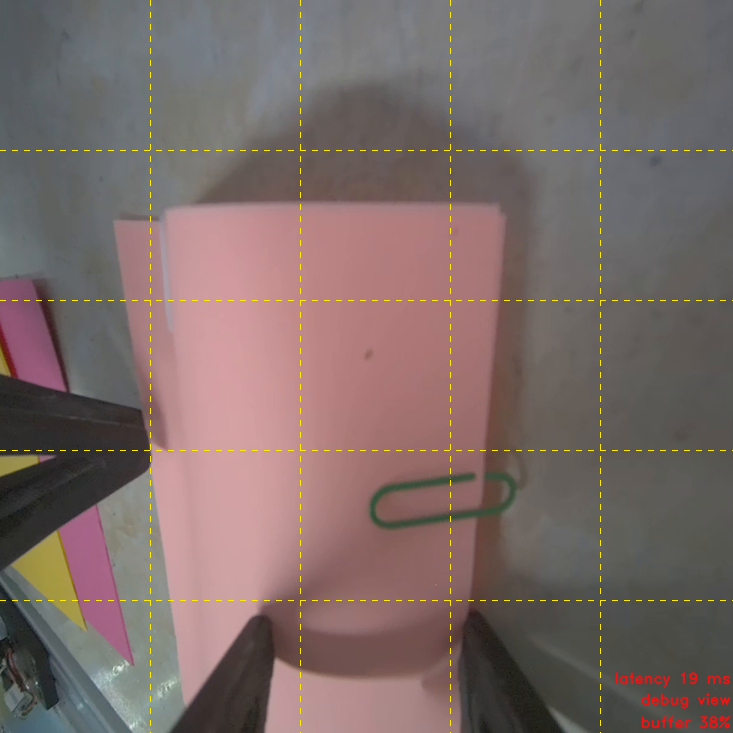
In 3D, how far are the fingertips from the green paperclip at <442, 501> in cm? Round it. 4 cm.
